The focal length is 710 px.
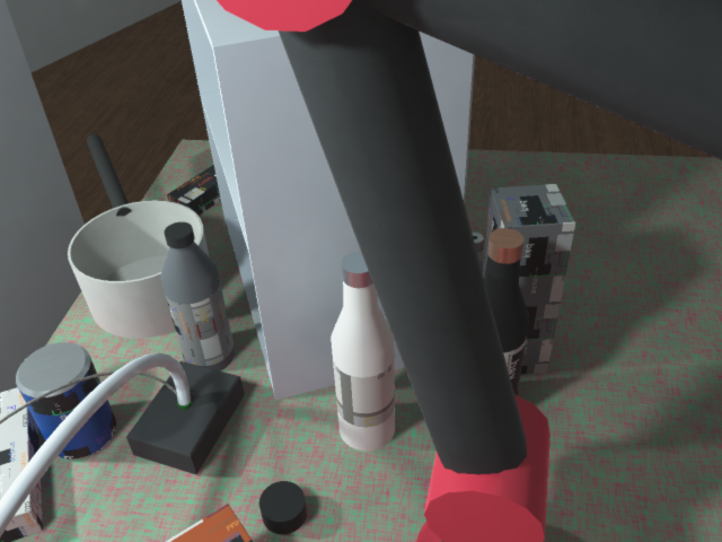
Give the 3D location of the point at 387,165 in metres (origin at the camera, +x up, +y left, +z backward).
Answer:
(0.052, -0.013, -0.354)

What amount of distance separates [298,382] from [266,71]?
0.37m

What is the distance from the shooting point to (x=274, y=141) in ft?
1.98

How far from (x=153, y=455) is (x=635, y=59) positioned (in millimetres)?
615

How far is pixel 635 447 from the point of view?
2.432ft

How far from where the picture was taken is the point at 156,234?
985 millimetres

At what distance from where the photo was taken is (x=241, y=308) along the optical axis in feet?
3.03

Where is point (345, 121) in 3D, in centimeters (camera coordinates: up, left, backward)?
(7.2, 0.7, -34.2)

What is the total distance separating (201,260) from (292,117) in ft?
0.75

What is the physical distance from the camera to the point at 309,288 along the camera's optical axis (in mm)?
716

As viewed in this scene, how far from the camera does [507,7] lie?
29.0 centimetres

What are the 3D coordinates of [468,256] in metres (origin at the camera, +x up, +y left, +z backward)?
(0.008, -0.061, -0.406)

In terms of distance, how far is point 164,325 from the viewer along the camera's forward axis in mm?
883

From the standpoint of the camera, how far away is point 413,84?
13.40 inches

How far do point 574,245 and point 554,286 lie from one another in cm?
28.2

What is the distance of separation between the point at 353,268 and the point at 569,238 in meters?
0.22

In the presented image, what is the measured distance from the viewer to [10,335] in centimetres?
123.2

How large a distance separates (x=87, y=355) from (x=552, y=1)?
1.941 feet
